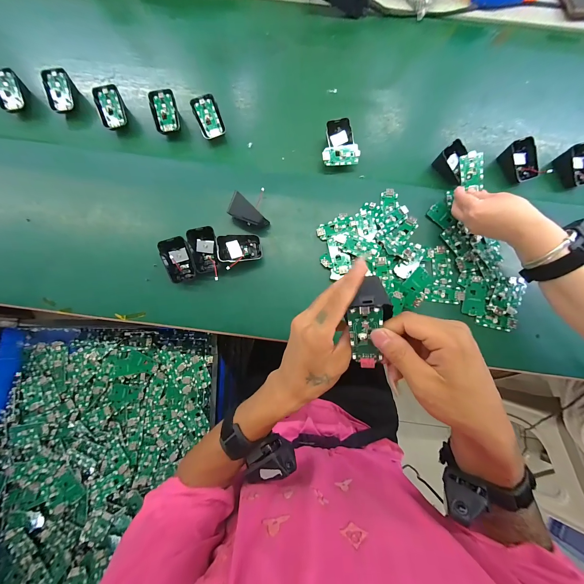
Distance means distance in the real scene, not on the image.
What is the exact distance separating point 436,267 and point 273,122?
401 millimetres

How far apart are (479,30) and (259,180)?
626mm

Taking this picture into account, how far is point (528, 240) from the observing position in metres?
0.337

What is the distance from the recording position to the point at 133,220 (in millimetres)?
435

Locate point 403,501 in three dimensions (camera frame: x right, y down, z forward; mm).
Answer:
(125, 234, 281)

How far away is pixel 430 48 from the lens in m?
0.539

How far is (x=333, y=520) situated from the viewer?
0.242 metres

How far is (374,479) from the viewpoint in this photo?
1.060ft

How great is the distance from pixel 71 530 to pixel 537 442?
3.745ft

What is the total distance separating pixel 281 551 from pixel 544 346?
19.47 inches

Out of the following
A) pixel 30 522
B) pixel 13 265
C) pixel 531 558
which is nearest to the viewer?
pixel 531 558

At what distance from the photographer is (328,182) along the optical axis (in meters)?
0.460

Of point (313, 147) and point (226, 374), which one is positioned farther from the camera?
point (226, 374)

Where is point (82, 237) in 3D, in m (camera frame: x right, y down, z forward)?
(-0.349, -0.091, 0.418)

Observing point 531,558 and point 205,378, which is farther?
point 205,378

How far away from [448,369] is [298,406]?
5.59 inches

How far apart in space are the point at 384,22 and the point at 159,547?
917 mm

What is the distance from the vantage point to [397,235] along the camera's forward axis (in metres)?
0.426

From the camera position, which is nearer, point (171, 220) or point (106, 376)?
point (171, 220)

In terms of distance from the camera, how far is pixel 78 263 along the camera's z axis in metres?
0.411

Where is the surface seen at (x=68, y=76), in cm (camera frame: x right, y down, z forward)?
(-42.4, -40.8, 47.7)

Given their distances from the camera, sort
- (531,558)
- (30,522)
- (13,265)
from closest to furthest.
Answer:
(531,558) → (13,265) → (30,522)

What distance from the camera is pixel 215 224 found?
0.442 m
